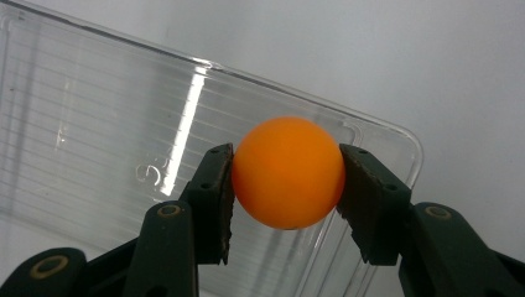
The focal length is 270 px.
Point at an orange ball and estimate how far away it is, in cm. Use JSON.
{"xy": [289, 165], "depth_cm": 7.4}
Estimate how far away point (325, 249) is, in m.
0.189
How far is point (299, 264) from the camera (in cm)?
19.2
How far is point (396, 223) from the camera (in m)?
0.067
